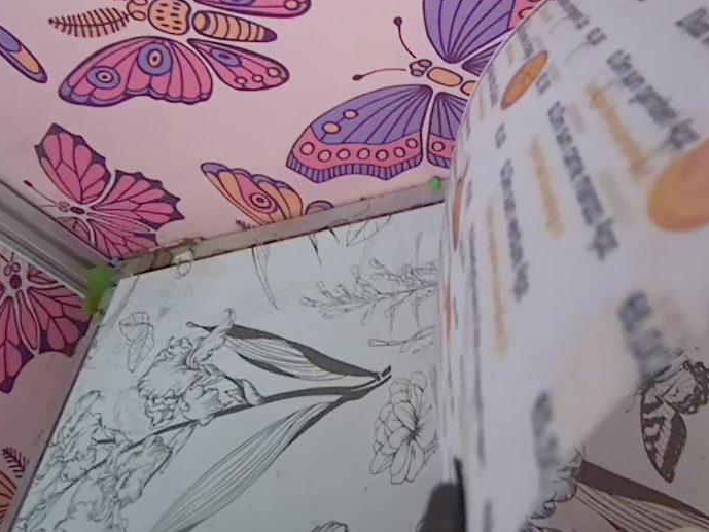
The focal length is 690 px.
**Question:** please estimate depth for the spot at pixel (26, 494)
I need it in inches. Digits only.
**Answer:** 26.4

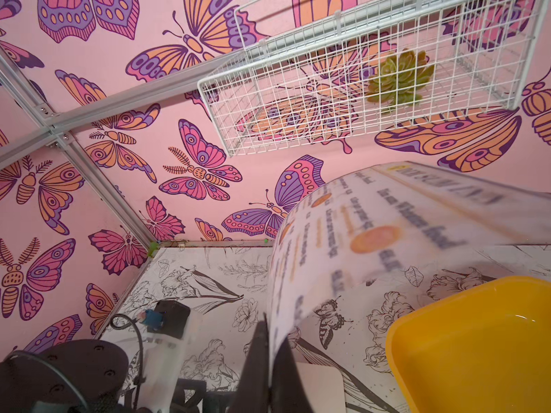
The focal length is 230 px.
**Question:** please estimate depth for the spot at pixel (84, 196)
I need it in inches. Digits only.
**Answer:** 23.7

